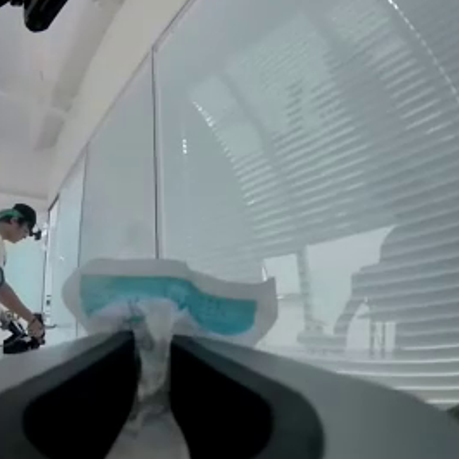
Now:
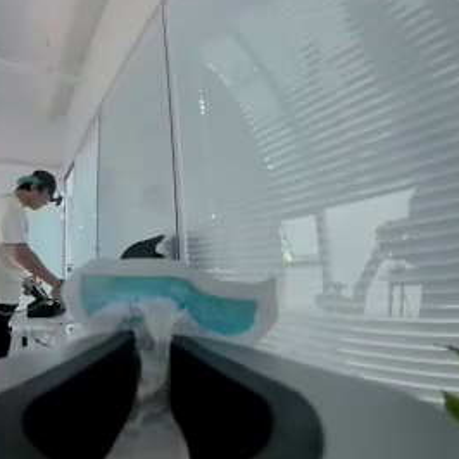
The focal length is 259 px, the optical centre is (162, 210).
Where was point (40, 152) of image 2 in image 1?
[25, 182]
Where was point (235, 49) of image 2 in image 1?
[220, 93]
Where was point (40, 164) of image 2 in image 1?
[24, 195]
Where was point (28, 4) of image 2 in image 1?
[24, 37]
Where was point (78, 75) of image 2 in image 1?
[68, 107]
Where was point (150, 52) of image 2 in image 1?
[139, 91]
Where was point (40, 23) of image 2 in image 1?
[33, 55]
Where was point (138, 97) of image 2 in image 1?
[126, 134]
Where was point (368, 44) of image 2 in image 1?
[346, 92]
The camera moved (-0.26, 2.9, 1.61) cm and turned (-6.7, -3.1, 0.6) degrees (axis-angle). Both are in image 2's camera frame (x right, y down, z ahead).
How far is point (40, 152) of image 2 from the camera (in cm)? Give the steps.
In image 1: (25, 182)
Lens distortion: too large to triangulate
Depth by eye: about 377.2 cm
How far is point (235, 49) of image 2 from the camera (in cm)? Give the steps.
In image 1: (220, 93)
Lens distortion: too large to triangulate
Depth by eye: about 72.6 cm
